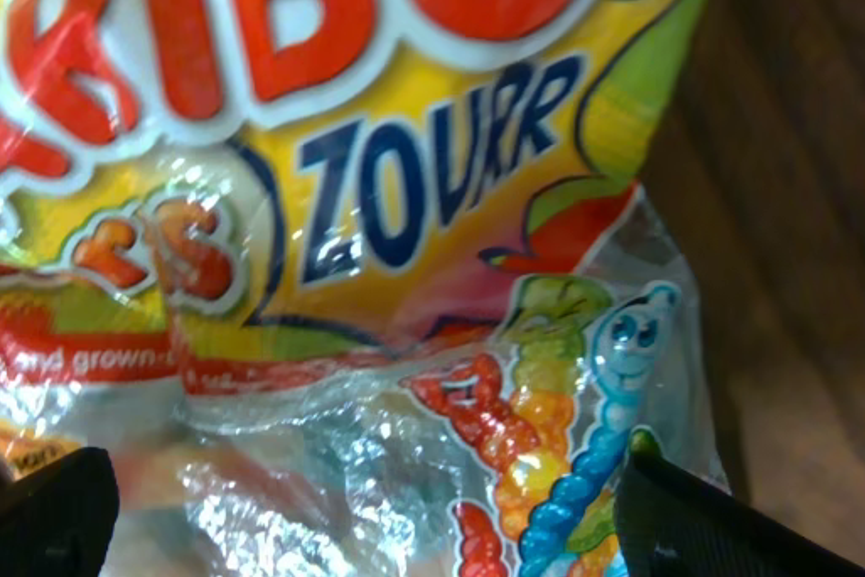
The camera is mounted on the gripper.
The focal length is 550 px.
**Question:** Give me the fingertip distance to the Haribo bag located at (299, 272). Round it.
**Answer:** The gap is 4 cm.

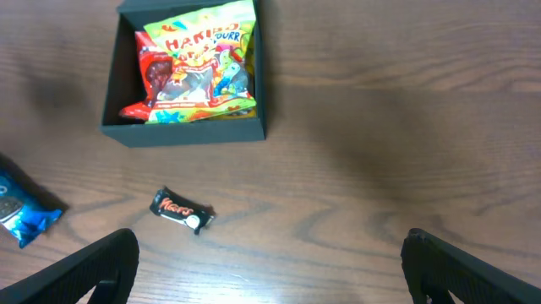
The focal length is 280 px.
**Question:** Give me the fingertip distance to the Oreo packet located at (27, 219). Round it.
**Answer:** The gap is 40 cm.

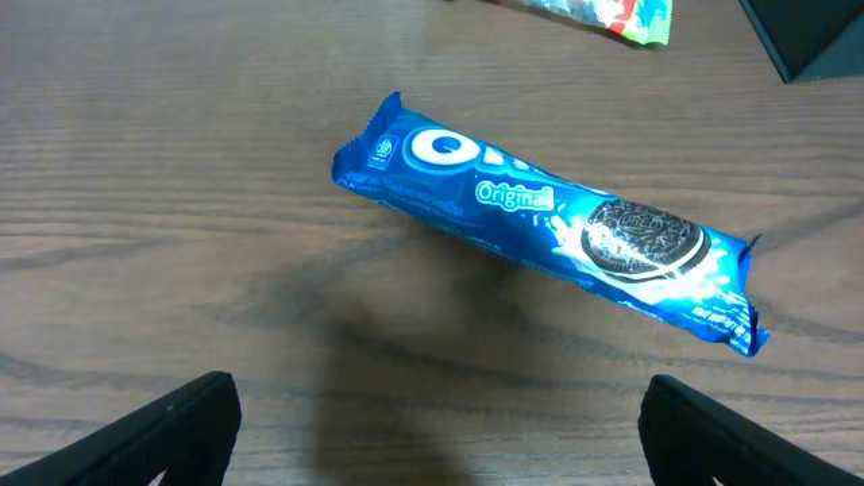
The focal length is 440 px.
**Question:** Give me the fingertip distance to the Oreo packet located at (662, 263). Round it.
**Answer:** The gap is 12 cm.

